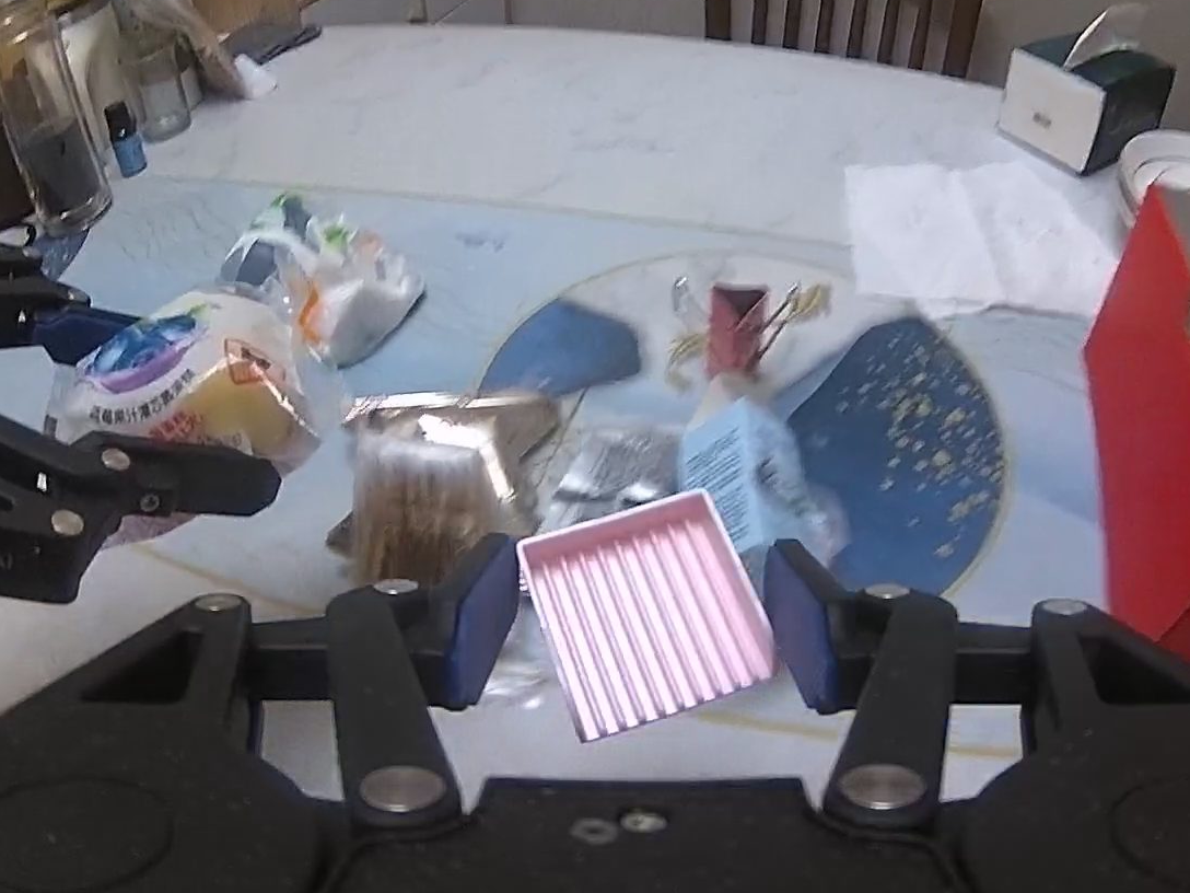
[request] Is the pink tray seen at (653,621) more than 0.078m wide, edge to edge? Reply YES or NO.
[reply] NO
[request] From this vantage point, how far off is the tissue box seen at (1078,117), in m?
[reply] 0.516m
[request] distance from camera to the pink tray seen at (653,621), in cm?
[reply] 14.6cm
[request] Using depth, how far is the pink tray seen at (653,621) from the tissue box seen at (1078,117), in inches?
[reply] 21.1in
